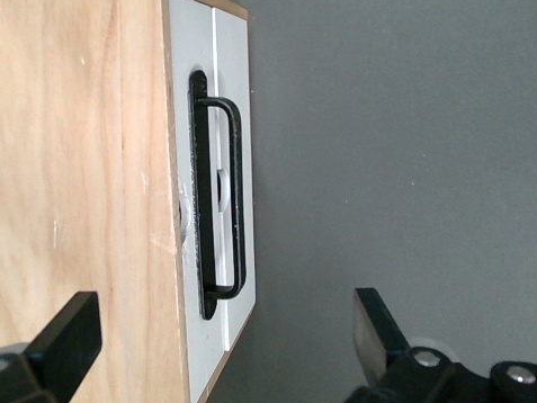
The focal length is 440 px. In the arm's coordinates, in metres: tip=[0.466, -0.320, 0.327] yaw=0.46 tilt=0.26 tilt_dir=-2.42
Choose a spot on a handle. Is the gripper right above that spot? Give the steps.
Handle: at (238, 205)
Spot straight below the gripper: (321, 163)
Offset right in the image ≈ -0.061 m
Offset up in the image ≈ -0.018 m
Image right, in the arm's axes = (cos(yaw), sin(yaw)) = (cos(0.46), sin(0.46)) = (0.896, 0.444)
Image up, in the arm's axes = (-sin(yaw), cos(yaw)) = (-0.444, 0.896)
Move = offset right × image right + offset up × image up = -0.061 × (0.896, 0.444) + (-0.018) × (-0.444, 0.896) = (-0.047, -0.043) m
New position = tip + move = (0.466, -0.320) + (-0.047, -0.043) = (0.419, -0.363) m
Distance to move = √((-0.047)² + (-0.043)²) = 0.064 m
Lined up (within 0.02 m)? 0.064 ≥ 0.02, so no
